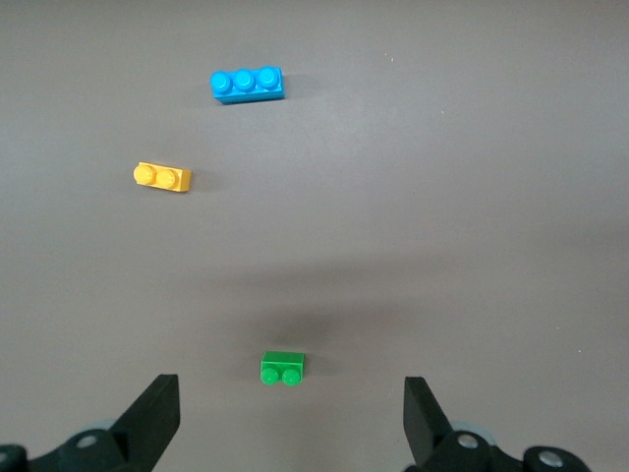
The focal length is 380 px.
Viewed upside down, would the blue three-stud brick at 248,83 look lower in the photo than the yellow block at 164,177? Yes
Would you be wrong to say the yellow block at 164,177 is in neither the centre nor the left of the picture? Yes
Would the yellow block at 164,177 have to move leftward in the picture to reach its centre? No
